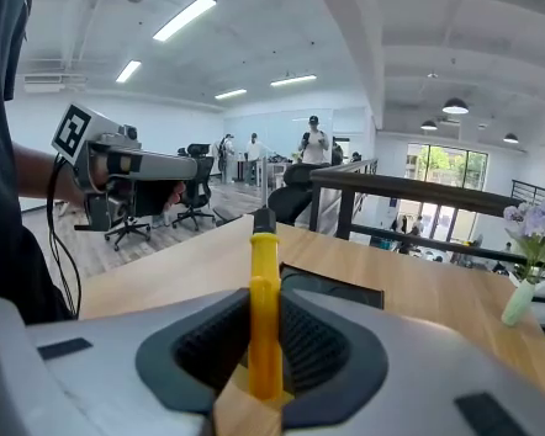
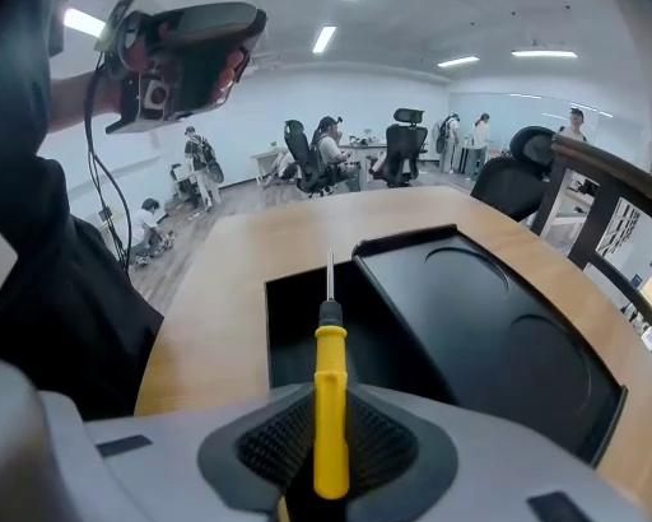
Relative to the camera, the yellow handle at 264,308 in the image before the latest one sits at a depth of 0.11 m.
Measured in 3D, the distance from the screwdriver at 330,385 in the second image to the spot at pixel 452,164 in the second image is 5.90 m.
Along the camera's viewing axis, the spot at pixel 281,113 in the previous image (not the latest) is 5.11 m out.
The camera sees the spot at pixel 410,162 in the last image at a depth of 2.03 m.
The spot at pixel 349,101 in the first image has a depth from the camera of 4.31 m.
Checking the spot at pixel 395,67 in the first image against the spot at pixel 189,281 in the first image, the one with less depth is the spot at pixel 189,281 in the first image.
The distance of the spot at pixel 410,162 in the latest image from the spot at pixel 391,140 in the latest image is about 0.34 m.
